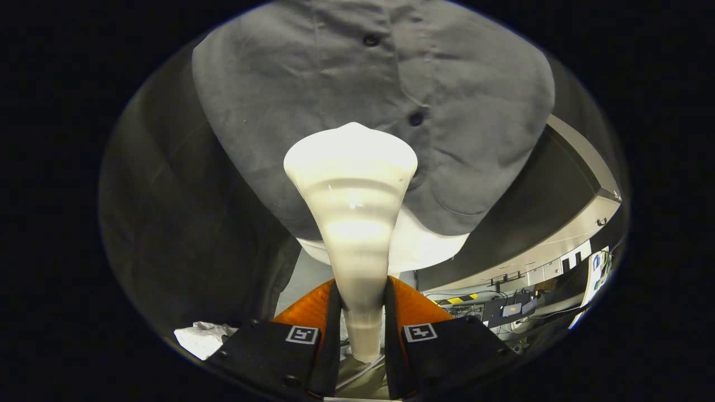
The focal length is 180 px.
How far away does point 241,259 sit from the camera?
76.5 cm

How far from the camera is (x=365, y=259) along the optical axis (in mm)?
121

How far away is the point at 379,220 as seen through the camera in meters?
0.13

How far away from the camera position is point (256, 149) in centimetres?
18.4

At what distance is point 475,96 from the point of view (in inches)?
4.94

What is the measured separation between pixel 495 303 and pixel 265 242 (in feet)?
4.58

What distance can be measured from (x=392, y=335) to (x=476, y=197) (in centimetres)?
23.3

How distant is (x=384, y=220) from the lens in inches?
5.11

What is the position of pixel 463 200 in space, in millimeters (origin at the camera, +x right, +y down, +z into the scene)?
(142, -13, 230)

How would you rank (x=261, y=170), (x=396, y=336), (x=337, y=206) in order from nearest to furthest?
(x=396, y=336) < (x=337, y=206) < (x=261, y=170)

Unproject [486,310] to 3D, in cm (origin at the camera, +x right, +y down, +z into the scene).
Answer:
(65.2, 61.1, 63.9)

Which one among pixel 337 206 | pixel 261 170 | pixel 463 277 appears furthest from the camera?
pixel 463 277

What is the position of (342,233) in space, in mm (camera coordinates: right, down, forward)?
(-13, 19, 123)

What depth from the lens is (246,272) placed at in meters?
0.80

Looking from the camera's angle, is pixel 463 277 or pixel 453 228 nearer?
pixel 453 228

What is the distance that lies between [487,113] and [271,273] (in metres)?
1.35

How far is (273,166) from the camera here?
8.05 inches

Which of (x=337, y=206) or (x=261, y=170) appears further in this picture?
(x=261, y=170)

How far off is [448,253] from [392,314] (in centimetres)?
30.8

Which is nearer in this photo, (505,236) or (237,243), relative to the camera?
(505,236)

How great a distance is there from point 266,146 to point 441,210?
0.829 feet

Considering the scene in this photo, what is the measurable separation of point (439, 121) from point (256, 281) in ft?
3.90

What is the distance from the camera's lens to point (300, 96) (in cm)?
14.3
